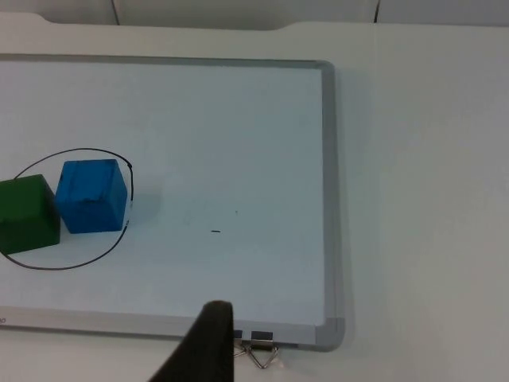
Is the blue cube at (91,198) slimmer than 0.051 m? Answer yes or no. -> no
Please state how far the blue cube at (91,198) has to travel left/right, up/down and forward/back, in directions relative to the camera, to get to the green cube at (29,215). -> 0.052 m left, then 0.015 m down, then 0.005 m back
